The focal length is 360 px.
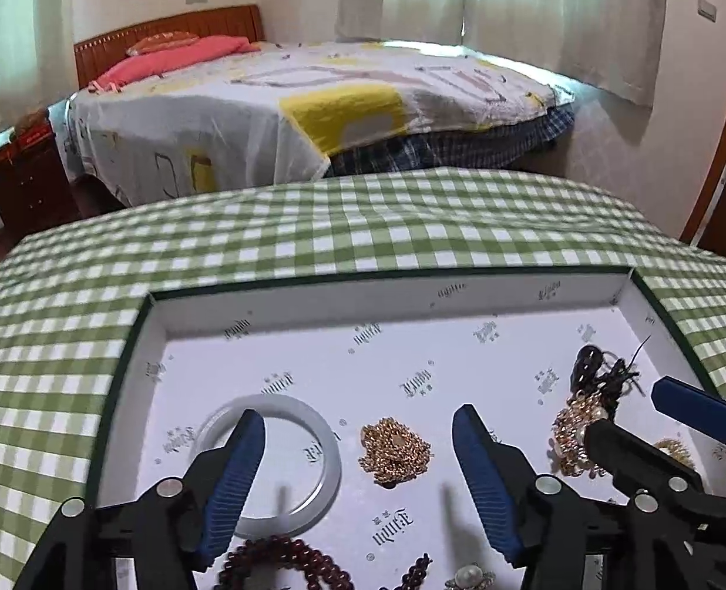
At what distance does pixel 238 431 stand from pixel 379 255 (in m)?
0.180

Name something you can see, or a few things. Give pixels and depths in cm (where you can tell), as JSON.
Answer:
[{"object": "bed", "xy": [326, 102], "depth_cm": 42.4}, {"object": "white lined tray", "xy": [385, 278], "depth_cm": 19.8}, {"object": "white bangle", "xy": [323, 443]}]

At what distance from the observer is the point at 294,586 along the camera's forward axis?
10.5cm

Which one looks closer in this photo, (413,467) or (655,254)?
(413,467)

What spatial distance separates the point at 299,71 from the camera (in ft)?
2.133

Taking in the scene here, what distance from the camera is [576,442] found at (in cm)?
13.8

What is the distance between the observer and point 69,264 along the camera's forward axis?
0.260m

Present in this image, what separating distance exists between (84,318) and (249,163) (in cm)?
31.1

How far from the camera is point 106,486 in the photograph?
108 millimetres

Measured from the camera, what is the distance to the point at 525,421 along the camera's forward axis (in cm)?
16.4

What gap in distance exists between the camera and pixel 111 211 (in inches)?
54.96

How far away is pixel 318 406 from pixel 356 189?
267 millimetres

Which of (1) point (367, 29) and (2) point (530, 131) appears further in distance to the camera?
(1) point (367, 29)

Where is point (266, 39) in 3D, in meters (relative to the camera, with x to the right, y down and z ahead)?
(-0.693, -1.909, 2.104)

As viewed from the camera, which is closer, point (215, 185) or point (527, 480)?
point (527, 480)

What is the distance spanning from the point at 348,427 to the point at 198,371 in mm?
89

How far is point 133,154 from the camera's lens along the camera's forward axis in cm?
75.5

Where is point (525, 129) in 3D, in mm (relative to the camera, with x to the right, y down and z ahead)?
(502, -524, 959)
